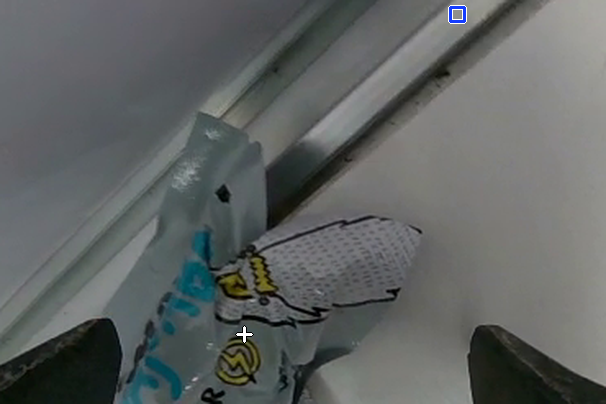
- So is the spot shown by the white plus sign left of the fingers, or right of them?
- With the gripper as reference, the spot shown by the white plus sign sits to the left.
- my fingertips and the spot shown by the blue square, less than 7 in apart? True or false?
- true
